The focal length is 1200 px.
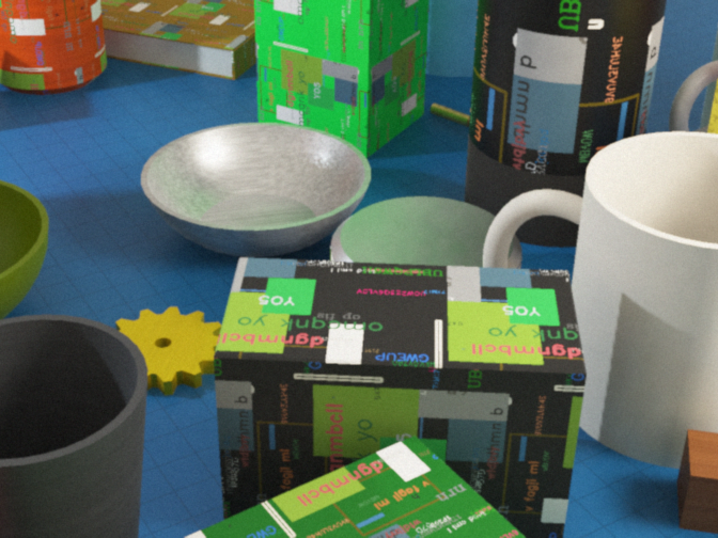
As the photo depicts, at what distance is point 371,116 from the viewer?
662 millimetres

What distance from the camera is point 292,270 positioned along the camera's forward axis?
42.9cm

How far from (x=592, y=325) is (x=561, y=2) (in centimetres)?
15.8

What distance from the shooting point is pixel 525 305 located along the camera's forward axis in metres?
0.412

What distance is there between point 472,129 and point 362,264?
188 mm

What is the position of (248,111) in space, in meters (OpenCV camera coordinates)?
(-0.067, -0.095, 0.724)

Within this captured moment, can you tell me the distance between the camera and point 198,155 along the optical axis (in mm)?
624

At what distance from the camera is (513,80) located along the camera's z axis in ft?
1.834

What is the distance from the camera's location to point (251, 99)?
73.9 cm

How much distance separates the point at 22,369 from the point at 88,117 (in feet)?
1.147

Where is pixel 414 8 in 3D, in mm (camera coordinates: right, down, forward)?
(31, -146, 670)

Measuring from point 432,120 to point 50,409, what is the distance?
0.376 meters

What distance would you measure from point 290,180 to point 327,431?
0.253m

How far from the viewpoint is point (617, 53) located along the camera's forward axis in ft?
1.783

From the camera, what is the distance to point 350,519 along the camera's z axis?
0.356 m

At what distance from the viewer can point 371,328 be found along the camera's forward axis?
399mm

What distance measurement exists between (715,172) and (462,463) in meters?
0.172

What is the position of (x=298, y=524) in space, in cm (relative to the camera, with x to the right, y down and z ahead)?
(-1.8, 7.6, 35.4)
